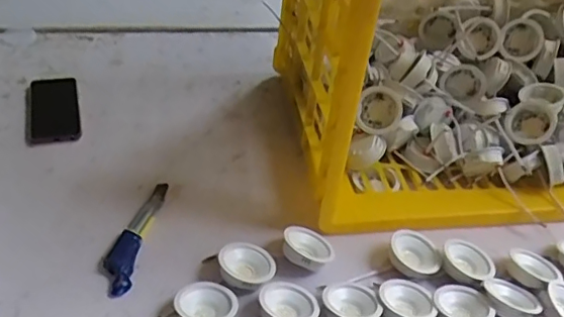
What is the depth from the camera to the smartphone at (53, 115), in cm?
93.9
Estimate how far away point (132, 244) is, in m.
0.750
